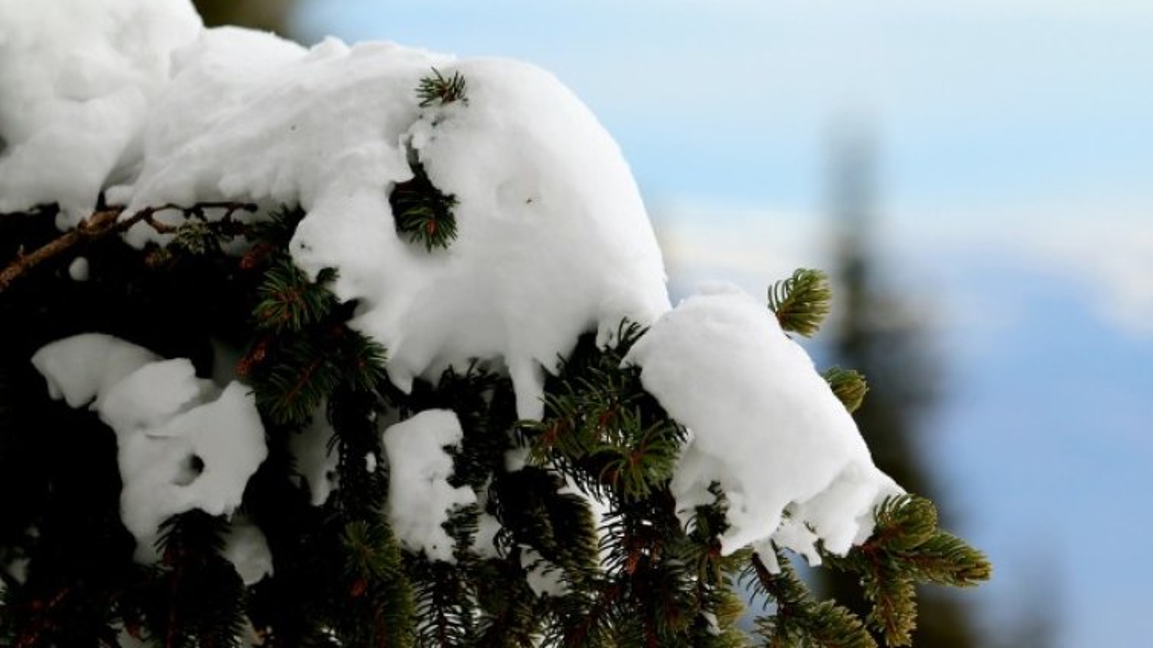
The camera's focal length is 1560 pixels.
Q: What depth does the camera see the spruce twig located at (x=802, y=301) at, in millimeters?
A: 997 mm
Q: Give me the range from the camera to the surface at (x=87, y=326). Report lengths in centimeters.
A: 100.4 cm
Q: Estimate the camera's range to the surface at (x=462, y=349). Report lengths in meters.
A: 0.951 m
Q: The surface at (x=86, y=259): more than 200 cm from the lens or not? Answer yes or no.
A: no
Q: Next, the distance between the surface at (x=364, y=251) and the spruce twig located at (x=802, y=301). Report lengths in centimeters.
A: 28.3 cm
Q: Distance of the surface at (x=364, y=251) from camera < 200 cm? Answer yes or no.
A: yes
